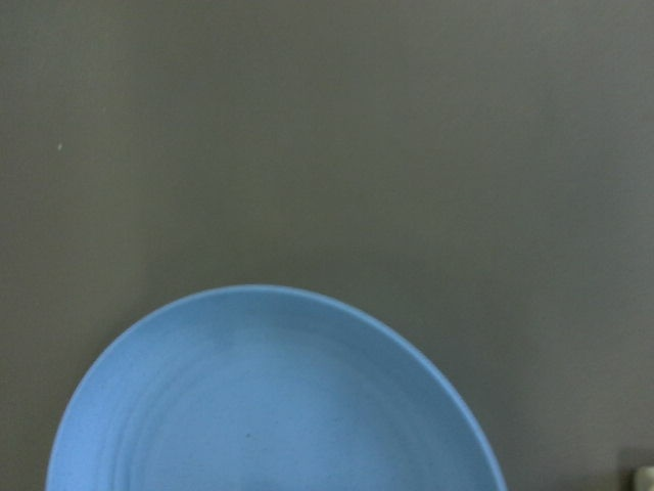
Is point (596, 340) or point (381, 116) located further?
point (381, 116)

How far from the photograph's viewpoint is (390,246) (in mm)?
234

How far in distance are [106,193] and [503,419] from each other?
0.242 metres

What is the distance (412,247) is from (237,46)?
0.472 ft

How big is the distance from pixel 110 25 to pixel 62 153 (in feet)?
0.265

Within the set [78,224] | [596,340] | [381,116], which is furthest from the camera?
[78,224]

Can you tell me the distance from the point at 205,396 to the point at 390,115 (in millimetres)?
173

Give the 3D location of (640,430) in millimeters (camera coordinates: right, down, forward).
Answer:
(137, 82, 206)

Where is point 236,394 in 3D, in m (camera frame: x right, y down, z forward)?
(-0.048, 0.078, 0.245)

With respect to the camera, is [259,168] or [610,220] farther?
[259,168]

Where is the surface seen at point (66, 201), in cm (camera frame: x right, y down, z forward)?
(-15.4, -2.5, 27.8)

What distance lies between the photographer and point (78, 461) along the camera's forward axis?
24.5 centimetres

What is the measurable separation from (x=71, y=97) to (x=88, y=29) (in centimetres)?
4.2

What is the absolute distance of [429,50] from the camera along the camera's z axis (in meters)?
0.233

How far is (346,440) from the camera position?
0.761 ft

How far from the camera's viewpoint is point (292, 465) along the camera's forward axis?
238 millimetres

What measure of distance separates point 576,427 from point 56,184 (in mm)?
305

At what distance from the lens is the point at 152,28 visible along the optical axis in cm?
26.9

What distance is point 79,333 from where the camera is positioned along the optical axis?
0.896 ft

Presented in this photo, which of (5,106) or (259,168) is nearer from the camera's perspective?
(259,168)

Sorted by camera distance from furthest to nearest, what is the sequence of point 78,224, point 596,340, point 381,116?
point 78,224
point 381,116
point 596,340

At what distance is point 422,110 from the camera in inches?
9.17

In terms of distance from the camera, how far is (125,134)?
0.271 meters
